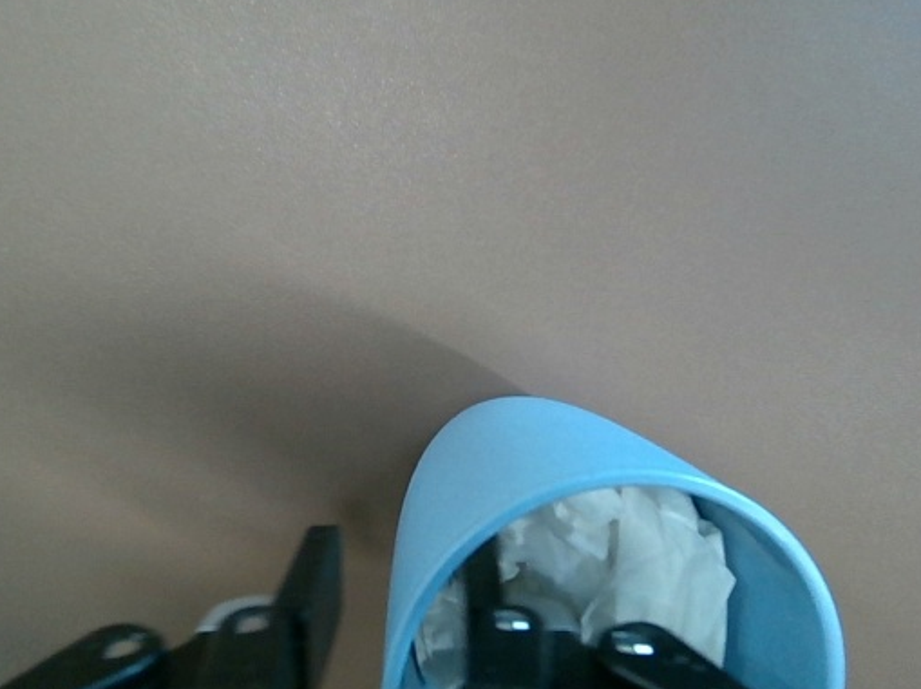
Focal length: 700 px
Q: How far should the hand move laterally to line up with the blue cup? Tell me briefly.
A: Best guess: 26 mm right.
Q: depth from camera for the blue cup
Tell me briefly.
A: It's roughly 161 mm from the lens.
